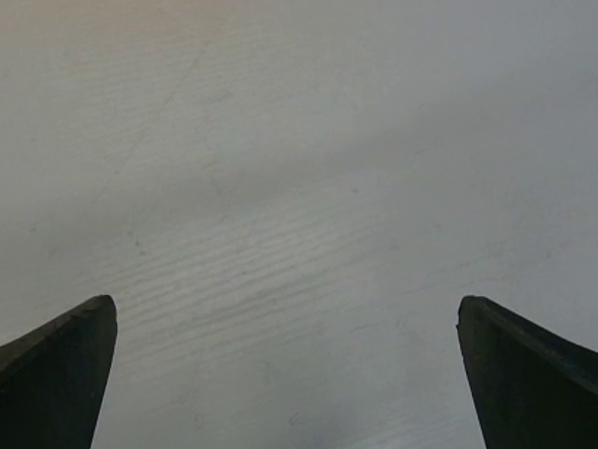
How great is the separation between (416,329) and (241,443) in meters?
0.089

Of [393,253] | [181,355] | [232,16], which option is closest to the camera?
[181,355]

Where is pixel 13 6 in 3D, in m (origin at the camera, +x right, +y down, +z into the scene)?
(-0.135, -0.103, 0.270)

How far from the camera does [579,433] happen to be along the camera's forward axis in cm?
8.8

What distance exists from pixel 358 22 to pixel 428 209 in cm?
10.1

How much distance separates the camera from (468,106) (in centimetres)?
28.4

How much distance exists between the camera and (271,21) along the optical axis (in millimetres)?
284

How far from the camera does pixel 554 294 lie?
0.264m

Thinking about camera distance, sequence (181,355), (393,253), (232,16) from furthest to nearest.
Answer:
(232,16) > (393,253) > (181,355)

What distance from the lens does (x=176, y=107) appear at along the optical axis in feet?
0.874

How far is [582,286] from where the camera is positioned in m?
0.266

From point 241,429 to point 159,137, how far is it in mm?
132

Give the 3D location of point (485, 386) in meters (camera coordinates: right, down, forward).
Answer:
(0.042, 0.037, 0.129)

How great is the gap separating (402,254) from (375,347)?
0.142 feet

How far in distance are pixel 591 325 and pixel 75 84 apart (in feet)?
0.855

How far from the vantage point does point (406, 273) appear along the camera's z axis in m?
0.259

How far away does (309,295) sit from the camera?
0.251 m

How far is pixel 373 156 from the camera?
27.2 centimetres

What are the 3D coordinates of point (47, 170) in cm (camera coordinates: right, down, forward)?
(-11.1, -2.4, 25.2)

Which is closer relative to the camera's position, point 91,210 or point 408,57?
point 91,210

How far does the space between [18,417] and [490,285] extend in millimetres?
214

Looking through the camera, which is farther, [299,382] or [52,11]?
[52,11]

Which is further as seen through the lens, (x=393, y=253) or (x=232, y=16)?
(x=232, y=16)
